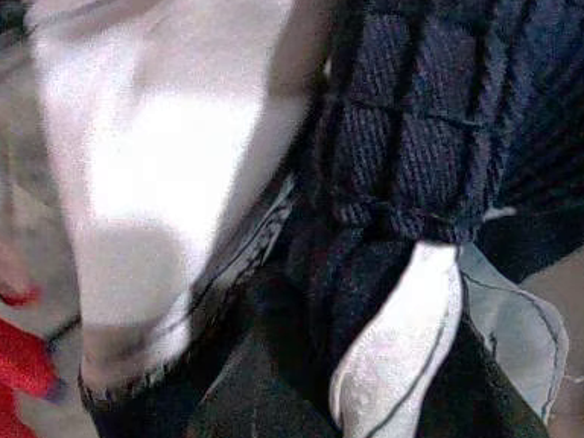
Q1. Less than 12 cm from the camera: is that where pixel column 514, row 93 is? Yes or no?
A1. Yes.

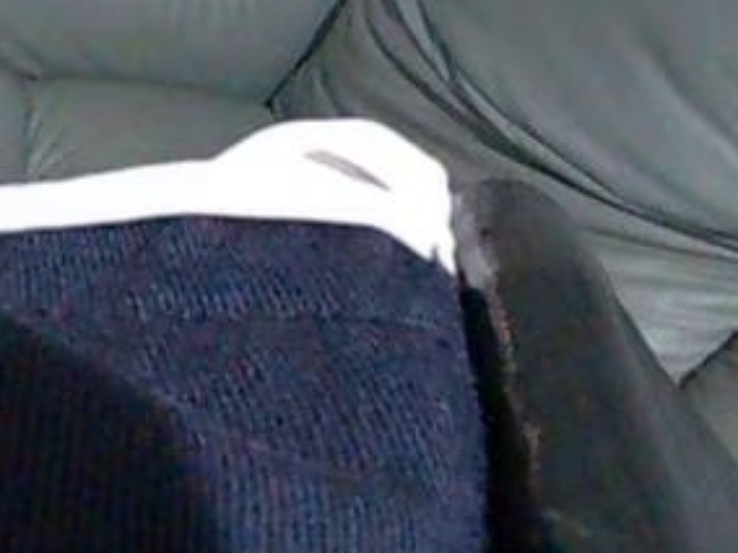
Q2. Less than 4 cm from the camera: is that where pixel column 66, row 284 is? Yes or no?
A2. No.

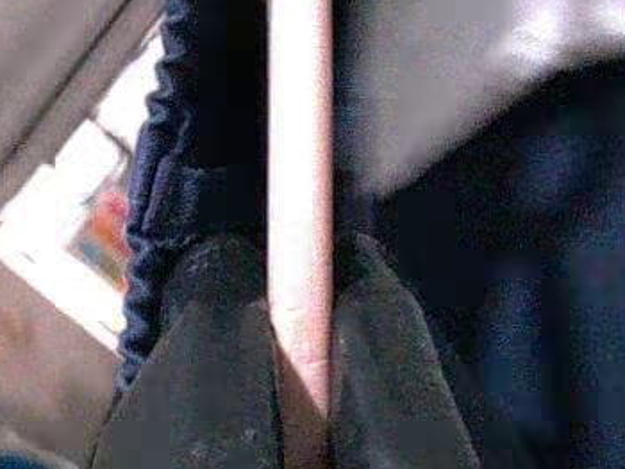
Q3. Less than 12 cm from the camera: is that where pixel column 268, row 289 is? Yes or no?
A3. Yes.

